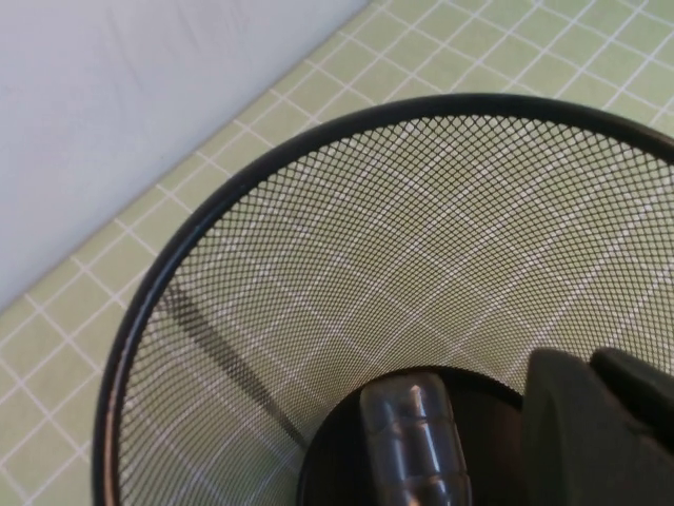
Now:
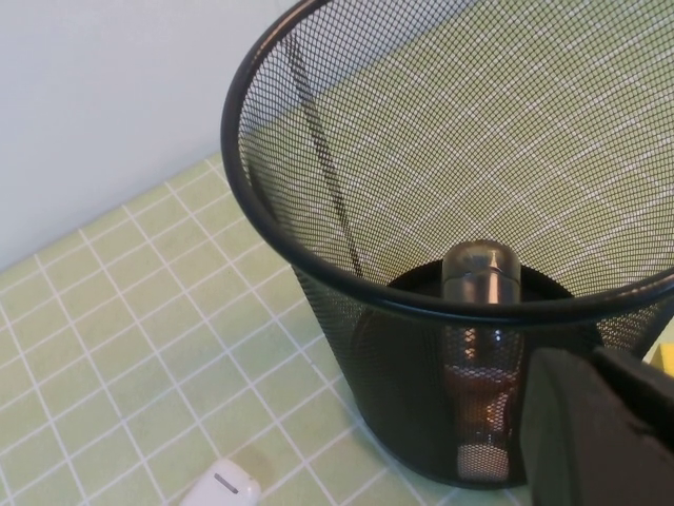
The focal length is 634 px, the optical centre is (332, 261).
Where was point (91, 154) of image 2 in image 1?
out of view
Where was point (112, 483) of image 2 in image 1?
out of view
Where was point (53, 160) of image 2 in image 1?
out of view
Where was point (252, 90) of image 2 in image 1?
[127, 407]
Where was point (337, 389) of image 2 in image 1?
out of view
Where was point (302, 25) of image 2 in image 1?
[185, 268]
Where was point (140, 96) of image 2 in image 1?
out of view
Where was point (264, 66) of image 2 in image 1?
[140, 357]
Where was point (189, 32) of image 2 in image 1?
[18, 128]
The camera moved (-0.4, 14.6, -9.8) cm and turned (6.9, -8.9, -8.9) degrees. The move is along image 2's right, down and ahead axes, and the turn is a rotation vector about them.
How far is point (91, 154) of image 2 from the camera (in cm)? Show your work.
Match in image 1: out of view, so can't triangulate
Depth by eye ≈ 61.6 cm
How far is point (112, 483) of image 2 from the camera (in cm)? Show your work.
Match in image 1: out of view, so can't triangulate
Depth by eye ≈ 48.1 cm
